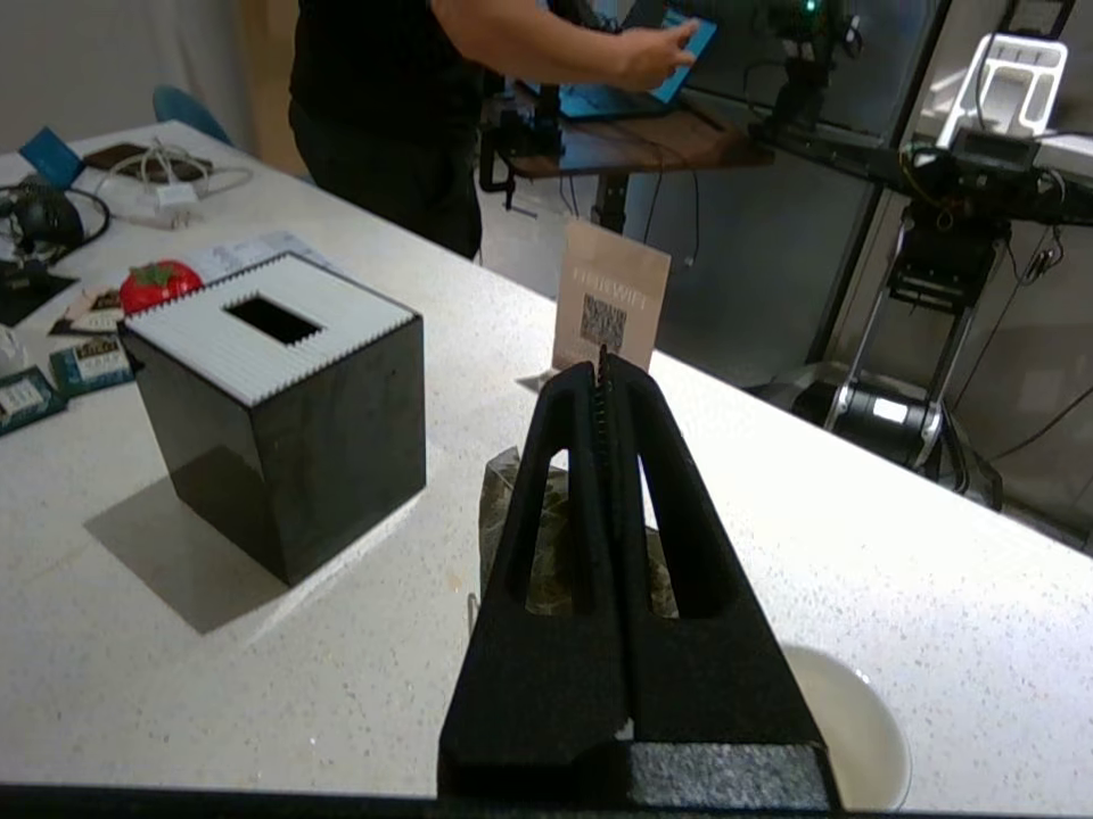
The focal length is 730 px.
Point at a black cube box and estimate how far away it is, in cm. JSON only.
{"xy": [279, 356], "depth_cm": 43.8}
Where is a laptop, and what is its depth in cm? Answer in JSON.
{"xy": [613, 109], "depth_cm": 148.3}
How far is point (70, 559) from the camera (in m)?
0.509
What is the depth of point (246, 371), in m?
0.425
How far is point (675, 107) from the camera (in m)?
1.527
